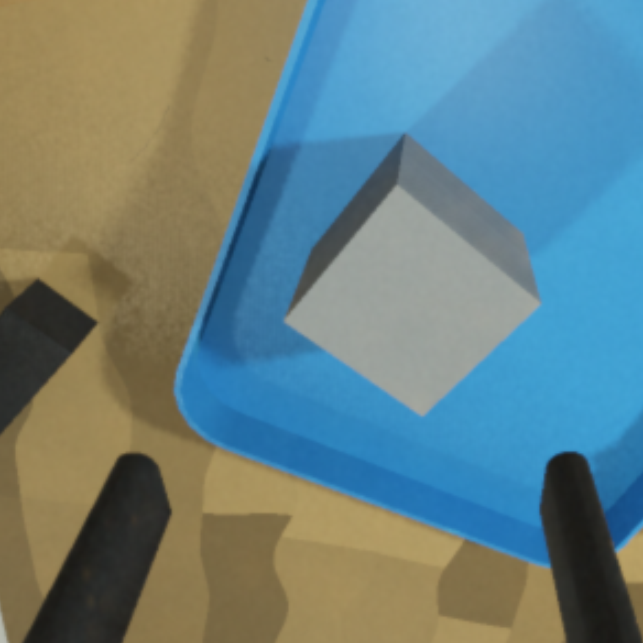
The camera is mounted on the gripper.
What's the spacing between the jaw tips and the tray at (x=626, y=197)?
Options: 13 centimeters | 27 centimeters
13 centimeters
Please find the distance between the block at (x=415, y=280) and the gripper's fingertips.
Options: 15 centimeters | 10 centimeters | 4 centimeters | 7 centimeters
7 centimeters
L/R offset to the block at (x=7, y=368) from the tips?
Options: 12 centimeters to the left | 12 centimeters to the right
12 centimeters to the left
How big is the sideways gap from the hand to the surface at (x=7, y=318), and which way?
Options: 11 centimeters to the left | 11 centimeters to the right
11 centimeters to the left
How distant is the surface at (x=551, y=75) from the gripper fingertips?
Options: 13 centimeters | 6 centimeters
13 centimeters
